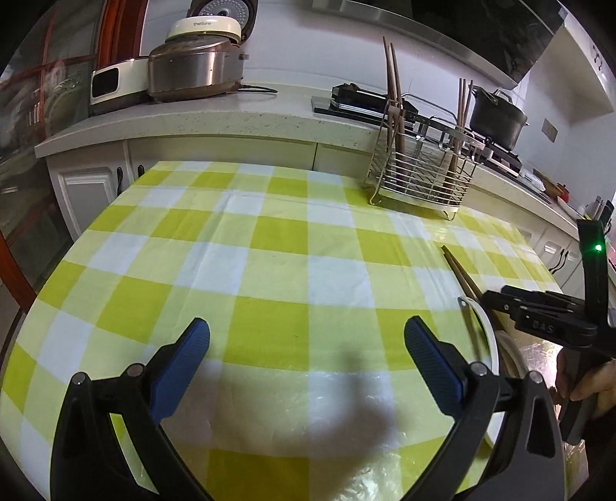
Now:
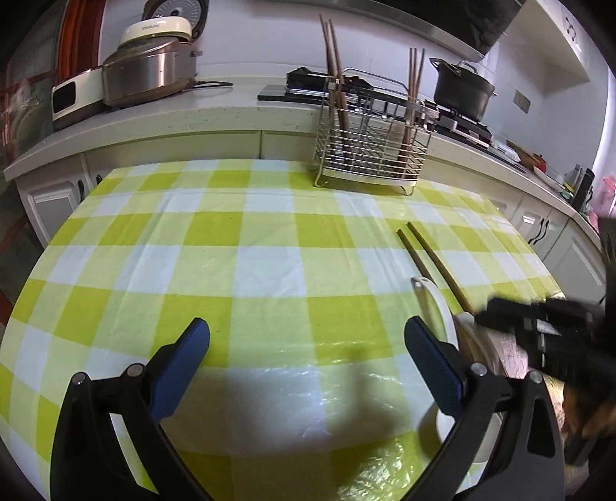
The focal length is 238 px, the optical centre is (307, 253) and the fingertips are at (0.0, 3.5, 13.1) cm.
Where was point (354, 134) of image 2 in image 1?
[410, 158]
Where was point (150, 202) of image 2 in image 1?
[207, 200]
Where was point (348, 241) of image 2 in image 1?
[405, 259]
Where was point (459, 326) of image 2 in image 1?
[498, 343]
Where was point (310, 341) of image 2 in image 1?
[381, 349]
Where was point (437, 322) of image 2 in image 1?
[479, 338]
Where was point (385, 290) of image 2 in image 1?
[439, 306]
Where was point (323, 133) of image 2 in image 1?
[379, 154]
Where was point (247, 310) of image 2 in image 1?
[324, 317]
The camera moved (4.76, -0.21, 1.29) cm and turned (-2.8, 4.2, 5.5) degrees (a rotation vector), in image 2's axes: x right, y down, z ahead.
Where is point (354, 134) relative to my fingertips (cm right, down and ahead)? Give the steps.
Same point in image 1: (410, 158)
Lens distortion: too large to triangulate
Depth by eye ≈ 27.5 cm
Right of the camera ≈ 6.1 cm
Down from the camera ≈ -15.3 cm
Offset = (right, down, depth) - fingertips = (6.1, -15.3, 27.5) - (0.0, 3.5, 13.1) = (6.1, -18.8, 14.4) cm
Would closing now pinch that exact spot? no
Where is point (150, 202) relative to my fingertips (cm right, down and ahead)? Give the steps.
Same point in image 1: (207, 200)
Lens distortion: too large to triangulate
Depth by eye ≈ 25.0 cm
Right of the camera ≈ -19.9 cm
Down from the camera ≈ -6.4 cm
Offset = (right, down, depth) - fingertips = (-19.9, -6.4, 25.0) - (0.0, 3.5, 13.1) = (-19.9, -9.9, 11.9) cm
Would closing now pinch that exact spot? no
